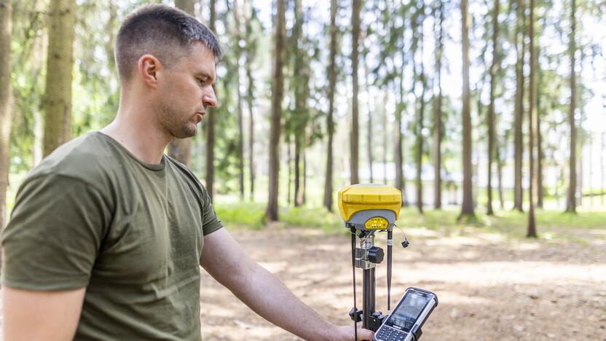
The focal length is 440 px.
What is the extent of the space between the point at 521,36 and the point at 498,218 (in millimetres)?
6887

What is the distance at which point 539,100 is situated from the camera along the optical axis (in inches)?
782

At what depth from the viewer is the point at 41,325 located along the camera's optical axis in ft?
3.56

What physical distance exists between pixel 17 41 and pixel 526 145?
2741 centimetres

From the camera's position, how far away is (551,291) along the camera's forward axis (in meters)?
5.77

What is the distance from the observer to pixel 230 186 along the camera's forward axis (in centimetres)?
3528

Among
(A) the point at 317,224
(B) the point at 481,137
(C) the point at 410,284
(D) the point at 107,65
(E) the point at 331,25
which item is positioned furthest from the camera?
(B) the point at 481,137

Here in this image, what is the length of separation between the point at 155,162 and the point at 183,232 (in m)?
0.26

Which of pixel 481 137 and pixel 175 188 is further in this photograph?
pixel 481 137

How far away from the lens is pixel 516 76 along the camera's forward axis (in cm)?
1836

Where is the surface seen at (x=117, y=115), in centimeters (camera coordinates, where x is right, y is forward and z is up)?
(-61, 144, 18)

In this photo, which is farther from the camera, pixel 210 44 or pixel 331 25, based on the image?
pixel 331 25

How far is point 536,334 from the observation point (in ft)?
14.2

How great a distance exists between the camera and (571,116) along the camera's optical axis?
57.4 ft

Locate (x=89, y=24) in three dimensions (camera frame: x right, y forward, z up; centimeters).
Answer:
(-427, 883, 292)

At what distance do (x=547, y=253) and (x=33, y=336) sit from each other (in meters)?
9.53

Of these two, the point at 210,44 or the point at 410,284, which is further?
the point at 410,284

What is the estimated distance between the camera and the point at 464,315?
500cm

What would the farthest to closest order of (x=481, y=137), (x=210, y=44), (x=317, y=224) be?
(x=481, y=137), (x=317, y=224), (x=210, y=44)

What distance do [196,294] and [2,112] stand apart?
4628 millimetres

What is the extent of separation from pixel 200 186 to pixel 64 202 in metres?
0.75

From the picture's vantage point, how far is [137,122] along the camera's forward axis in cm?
142

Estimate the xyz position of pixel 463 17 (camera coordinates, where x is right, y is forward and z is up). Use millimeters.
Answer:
(5199, 14273, 4940)
